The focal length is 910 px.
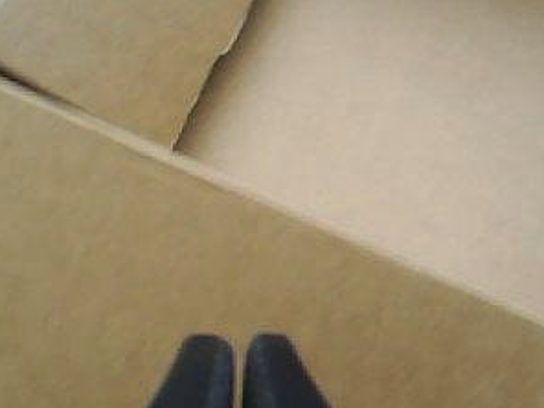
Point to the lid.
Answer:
[10,243]

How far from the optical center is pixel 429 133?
0.428 meters

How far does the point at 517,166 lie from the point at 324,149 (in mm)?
88

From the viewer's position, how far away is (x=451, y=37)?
44.0 centimetres

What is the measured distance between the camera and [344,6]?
0.450 meters

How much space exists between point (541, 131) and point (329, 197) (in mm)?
101

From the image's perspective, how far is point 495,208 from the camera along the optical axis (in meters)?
0.415

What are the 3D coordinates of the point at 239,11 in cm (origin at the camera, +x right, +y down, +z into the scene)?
(-1.5, -9.3, 43.3)

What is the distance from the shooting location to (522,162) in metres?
0.420

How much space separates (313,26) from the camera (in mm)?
449

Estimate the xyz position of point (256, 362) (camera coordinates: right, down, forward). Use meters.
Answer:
(-0.002, 0.019, 0.110)

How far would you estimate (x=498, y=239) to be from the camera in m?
0.411

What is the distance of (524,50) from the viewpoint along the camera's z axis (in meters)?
0.435
